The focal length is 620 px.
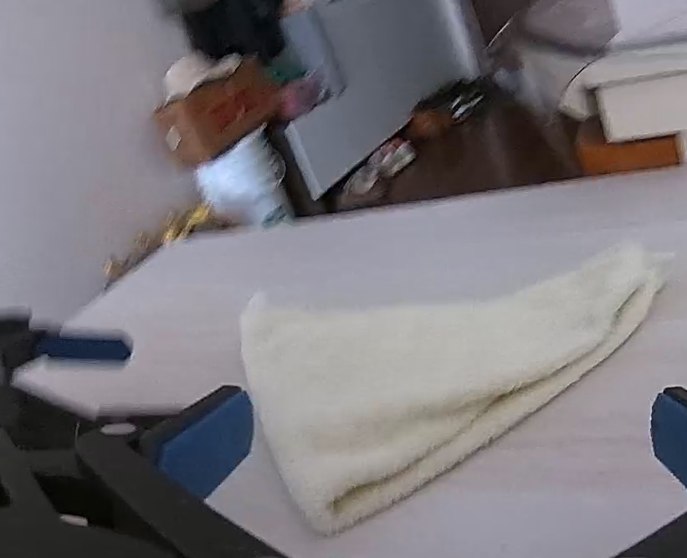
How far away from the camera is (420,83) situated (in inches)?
121.17

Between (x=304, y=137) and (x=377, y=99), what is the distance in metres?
0.556

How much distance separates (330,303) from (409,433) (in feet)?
0.575

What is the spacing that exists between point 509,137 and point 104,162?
1.670m

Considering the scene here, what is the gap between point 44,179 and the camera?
1.860 m

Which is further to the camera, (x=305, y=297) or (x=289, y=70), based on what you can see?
(x=289, y=70)

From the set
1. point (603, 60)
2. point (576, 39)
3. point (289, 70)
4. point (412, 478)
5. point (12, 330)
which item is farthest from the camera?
point (289, 70)

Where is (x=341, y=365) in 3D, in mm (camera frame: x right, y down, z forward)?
(-1, 43, 314)

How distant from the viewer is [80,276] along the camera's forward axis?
1955mm

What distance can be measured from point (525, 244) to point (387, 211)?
0.168 m

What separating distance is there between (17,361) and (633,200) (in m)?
0.382

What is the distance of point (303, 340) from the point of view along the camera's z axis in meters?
0.346

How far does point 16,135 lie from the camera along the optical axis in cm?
177.1

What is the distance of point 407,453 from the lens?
23.9 centimetres

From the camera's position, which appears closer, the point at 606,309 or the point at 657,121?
the point at 606,309

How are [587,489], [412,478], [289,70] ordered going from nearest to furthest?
[587,489], [412,478], [289,70]

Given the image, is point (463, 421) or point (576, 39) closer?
point (463, 421)

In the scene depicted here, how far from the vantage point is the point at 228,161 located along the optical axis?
7.165ft

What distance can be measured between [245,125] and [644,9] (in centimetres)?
191.0

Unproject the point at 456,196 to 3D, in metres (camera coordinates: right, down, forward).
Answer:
(0.414, -0.306, 2.258)

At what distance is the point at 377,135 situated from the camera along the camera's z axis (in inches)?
109.48

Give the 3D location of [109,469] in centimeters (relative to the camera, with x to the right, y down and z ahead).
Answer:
(-3.3, 2.6, 7.9)

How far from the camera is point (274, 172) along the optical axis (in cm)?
230.8
